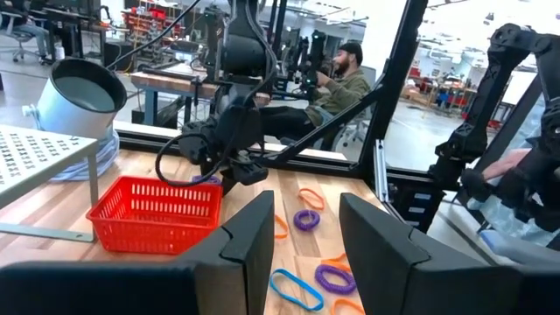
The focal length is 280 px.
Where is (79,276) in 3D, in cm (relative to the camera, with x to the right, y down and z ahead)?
(-2.5, 1.4, 3.5)

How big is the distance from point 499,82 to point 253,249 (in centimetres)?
75.3

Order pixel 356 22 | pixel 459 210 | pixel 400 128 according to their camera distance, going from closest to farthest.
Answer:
pixel 459 210
pixel 356 22
pixel 400 128

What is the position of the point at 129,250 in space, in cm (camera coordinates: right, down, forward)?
(-19.7, 11.7, 36.3)

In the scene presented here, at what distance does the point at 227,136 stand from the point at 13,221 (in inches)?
11.99

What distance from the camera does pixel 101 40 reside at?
11.328ft

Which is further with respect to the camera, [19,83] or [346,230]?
[19,83]

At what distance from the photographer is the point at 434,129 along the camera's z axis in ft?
13.641

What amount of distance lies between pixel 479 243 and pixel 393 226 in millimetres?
2743

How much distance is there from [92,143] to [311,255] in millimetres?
326

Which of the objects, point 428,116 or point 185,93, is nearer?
point 185,93

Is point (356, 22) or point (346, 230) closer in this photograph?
point (346, 230)

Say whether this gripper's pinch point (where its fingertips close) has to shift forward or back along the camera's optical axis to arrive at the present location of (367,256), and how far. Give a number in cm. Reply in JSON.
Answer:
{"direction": "back", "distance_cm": 2.9}

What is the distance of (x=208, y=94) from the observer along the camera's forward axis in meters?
1.506

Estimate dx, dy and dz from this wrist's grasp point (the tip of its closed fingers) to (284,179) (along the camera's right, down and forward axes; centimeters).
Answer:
(-0.3, 2.6, 54.0)

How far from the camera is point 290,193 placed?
591mm

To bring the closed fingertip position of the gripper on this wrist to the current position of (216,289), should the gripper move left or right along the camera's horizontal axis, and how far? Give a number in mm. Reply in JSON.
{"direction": "left", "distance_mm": 20}

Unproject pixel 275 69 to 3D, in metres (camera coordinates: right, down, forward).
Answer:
(-0.010, -0.133, 0.418)

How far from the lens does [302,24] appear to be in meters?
3.264

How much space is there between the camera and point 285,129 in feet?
5.731

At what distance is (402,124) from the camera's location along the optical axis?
408.8 centimetres

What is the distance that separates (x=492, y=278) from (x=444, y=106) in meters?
4.847

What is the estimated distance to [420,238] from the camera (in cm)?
6.9

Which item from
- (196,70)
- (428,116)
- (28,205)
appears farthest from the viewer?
(428,116)

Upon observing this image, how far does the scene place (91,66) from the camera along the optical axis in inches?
19.19

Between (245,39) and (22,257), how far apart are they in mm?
392

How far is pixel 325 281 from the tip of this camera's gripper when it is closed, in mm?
301
